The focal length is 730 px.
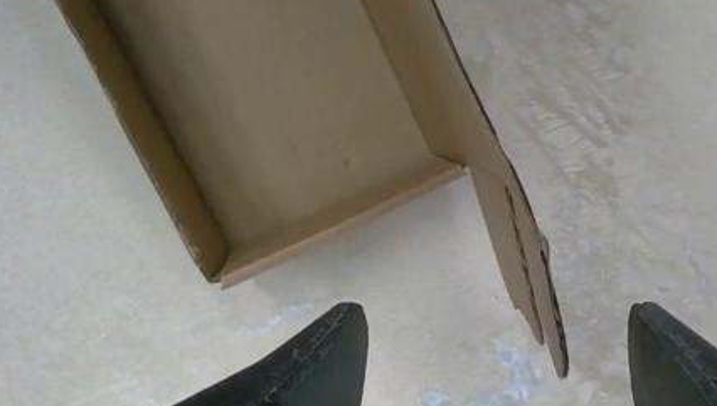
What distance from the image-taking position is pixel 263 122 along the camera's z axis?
29.6 centimetres

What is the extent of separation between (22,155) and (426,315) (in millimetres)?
162

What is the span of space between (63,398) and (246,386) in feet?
0.745

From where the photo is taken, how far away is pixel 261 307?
302 millimetres

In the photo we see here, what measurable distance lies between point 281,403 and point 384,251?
0.684 feet

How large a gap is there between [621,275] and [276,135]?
15.7 centimetres

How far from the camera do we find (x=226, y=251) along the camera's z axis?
11.68 inches

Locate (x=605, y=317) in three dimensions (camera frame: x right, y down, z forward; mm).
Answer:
(109, 51, 309)

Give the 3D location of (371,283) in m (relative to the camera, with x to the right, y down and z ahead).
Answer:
(0.006, 0.033, 0.303)

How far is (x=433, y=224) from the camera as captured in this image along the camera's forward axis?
0.992ft

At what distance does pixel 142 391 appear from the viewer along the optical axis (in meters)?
0.303

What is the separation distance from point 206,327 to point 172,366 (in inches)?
0.78

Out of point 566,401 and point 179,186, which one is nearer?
point 179,186

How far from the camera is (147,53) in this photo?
292mm

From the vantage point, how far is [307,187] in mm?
299

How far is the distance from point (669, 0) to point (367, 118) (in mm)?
138

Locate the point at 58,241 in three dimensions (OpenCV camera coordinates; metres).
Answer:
(-0.109, 0.015, 0.297)

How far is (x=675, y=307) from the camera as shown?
0.311m

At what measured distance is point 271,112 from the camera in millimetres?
296
